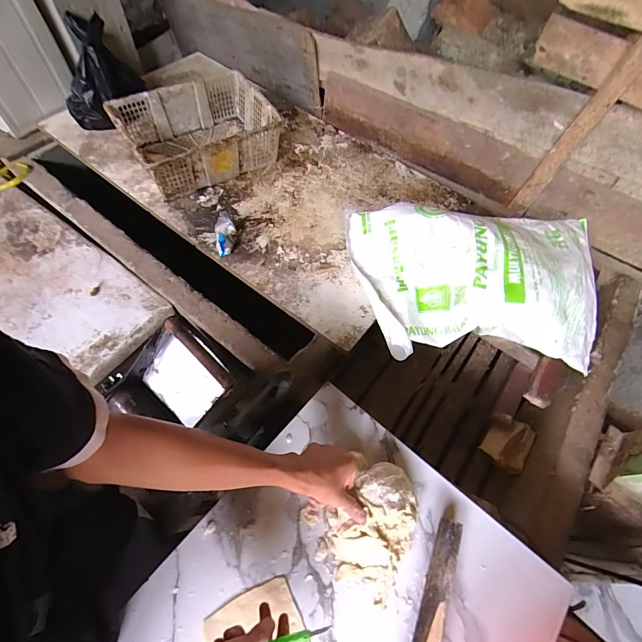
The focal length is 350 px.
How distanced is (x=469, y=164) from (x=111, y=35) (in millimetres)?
1326

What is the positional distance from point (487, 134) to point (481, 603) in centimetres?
126.4

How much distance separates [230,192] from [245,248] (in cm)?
23.8

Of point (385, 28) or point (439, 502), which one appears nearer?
point (439, 502)

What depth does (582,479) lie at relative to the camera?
0.792m

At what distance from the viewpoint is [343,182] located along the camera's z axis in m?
1.210

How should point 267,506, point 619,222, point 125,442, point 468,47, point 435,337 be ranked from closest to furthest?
1. point 125,442
2. point 267,506
3. point 435,337
4. point 619,222
5. point 468,47

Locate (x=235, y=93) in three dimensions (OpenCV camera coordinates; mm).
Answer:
(-292, -774, 1188)

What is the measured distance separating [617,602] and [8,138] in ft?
8.465

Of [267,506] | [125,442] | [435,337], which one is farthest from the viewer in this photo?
[435,337]

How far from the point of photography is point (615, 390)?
58.88 inches

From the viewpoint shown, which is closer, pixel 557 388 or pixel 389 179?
pixel 557 388

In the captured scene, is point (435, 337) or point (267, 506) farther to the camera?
point (435, 337)

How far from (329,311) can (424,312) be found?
257mm

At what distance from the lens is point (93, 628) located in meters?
0.402

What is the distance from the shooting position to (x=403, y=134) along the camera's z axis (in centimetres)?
129.0

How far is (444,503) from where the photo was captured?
57.5 centimetres

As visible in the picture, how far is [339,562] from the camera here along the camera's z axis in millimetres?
521

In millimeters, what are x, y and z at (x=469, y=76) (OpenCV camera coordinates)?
(445, -736, 1048)

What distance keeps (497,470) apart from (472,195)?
934 millimetres

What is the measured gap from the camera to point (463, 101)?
44.20 inches

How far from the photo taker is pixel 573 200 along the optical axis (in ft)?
3.743

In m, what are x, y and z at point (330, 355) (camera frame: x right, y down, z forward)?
(0.028, 0.095, 0.967)
